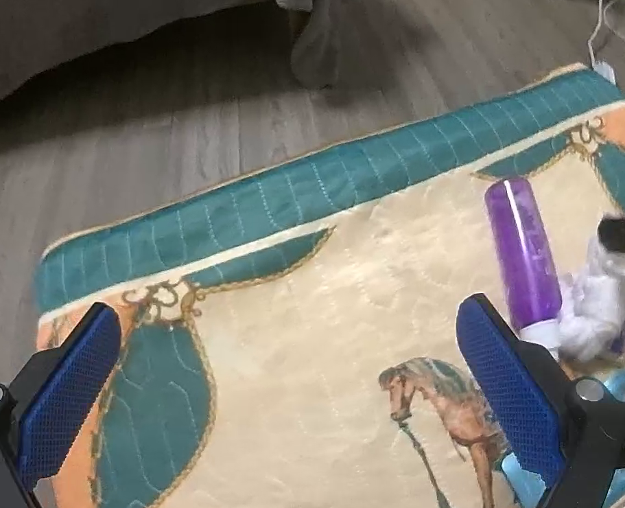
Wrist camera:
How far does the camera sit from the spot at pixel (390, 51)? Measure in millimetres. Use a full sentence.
Measured from the camera, the spot at pixel (390, 51) is 700 millimetres away.

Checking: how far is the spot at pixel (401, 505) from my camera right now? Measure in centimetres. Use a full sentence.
In this image, the depth of the spot at pixel (401, 505) is roughly 19.1 centimetres.

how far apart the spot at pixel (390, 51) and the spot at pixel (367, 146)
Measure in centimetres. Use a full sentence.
Going straight from the spot at pixel (390, 51) to the spot at pixel (367, 146) covers 51.7 centimetres.

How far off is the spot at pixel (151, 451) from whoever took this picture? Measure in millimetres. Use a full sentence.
From the lens, the spot at pixel (151, 451) is about 211 millimetres away.

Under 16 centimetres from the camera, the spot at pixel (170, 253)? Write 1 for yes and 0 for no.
0

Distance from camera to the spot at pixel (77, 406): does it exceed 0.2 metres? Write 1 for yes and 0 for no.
0

